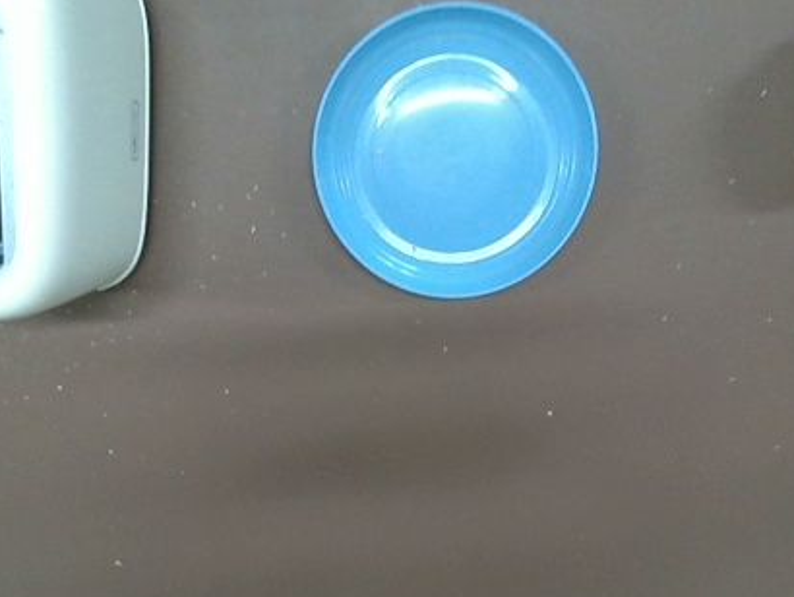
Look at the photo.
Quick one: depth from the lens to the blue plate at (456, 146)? It's roughly 21.0 inches from the lens.
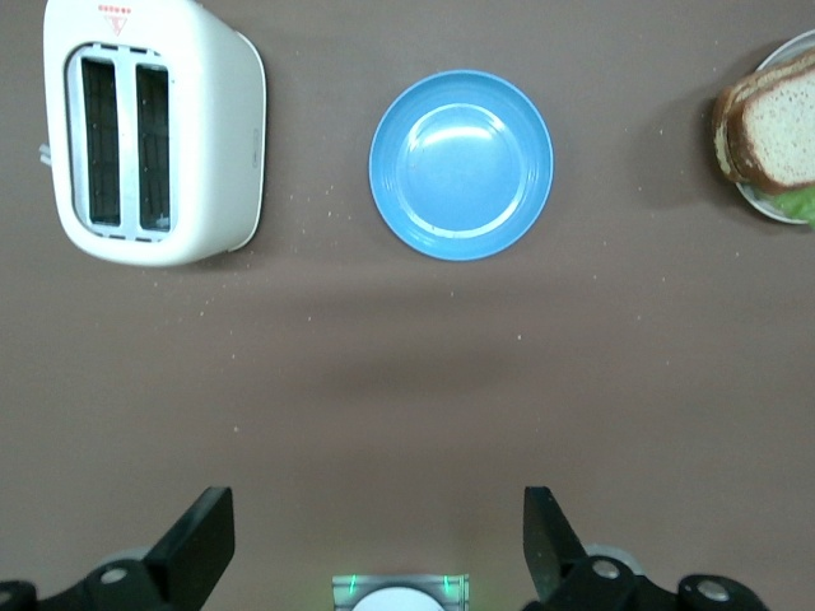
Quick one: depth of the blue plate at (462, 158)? It's roughly 21.4 inches from the lens.
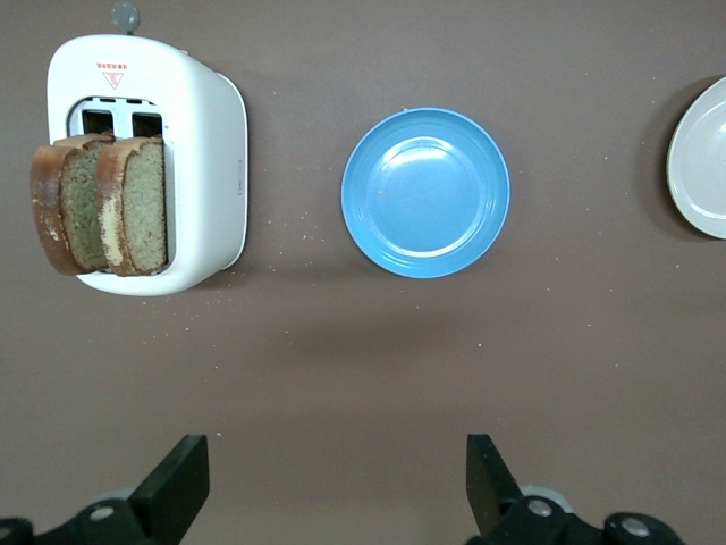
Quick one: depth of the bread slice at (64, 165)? It's roughly 12.1 inches from the lens.
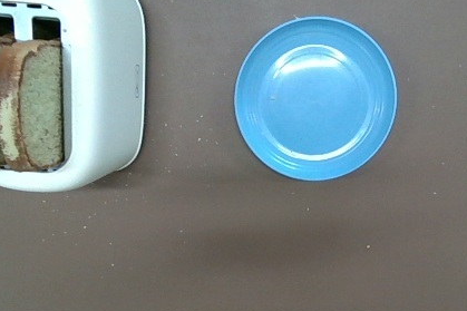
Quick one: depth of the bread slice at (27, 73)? It's roughly 12.9 inches from the lens.
